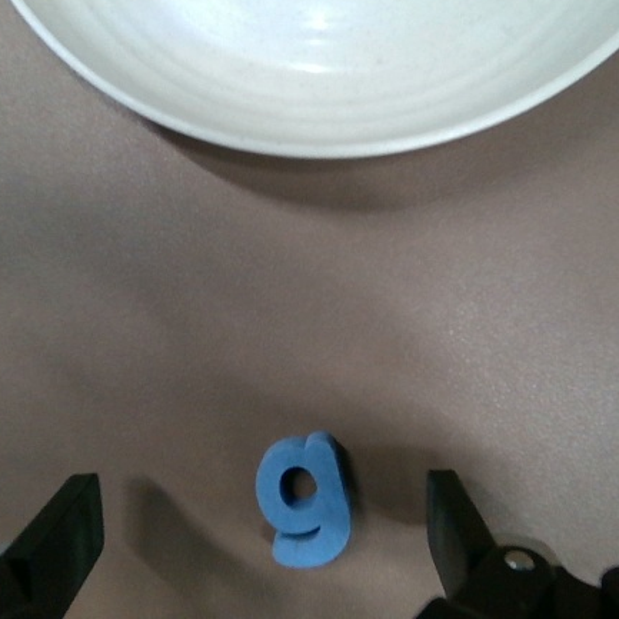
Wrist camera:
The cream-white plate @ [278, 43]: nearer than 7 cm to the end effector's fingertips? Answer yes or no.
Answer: No.
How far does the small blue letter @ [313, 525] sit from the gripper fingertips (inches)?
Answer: About 0.9 in.
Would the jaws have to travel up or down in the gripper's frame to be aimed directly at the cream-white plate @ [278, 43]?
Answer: Up.
